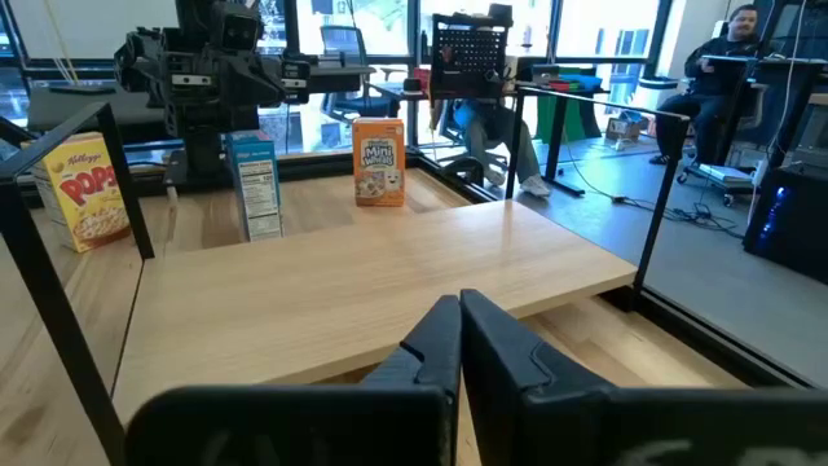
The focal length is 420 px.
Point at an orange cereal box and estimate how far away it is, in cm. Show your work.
Position in the image: (378, 131)
Opposite edges: (378, 119), (378, 205)
Size in pixels = 205 - 119 = 86 px
True size ≈ 12.3 cm
Distance = focal length · true size / size in pixels = 420 · 12.3 / 86 = 60.1 cm
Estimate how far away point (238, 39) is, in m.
0.522
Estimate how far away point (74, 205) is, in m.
0.462
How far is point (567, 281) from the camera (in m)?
0.360
